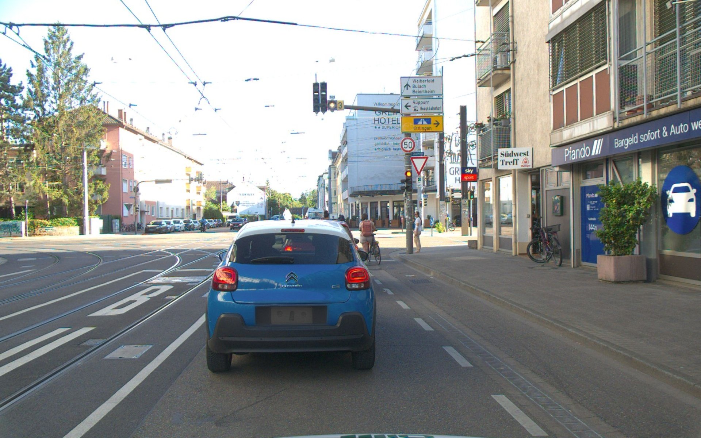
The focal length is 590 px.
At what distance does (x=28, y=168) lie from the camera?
183 feet

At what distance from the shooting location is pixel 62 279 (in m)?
15.1

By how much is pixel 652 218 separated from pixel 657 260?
78 cm

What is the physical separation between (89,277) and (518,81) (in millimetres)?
13804

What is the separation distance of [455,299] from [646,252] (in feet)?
13.4

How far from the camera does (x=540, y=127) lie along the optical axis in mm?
17006

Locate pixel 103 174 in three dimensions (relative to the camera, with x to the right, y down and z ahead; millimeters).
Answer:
(-28915, -4492, 67356)

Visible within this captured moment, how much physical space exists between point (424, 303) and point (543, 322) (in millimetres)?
2912

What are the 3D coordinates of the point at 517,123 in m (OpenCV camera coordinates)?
(5.18, -2.80, 18.90)

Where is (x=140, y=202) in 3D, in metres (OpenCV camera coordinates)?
(-27.70, -1.57, 75.44)

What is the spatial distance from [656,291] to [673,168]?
2.52m

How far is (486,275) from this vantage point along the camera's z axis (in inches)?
545

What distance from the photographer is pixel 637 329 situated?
7216mm

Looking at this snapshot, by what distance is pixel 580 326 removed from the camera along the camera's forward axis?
296 inches

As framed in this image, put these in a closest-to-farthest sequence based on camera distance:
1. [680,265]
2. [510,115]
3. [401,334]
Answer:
[401,334] → [680,265] → [510,115]

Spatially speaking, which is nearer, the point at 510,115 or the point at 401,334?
the point at 401,334

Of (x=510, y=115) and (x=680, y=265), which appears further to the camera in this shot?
(x=510, y=115)

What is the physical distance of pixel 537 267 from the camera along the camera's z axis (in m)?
14.8

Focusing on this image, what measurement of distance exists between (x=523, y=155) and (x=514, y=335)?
1085cm

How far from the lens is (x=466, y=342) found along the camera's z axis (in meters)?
7.53

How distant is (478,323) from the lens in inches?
339

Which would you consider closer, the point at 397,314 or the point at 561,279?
the point at 397,314

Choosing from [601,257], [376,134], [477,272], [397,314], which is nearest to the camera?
[397,314]
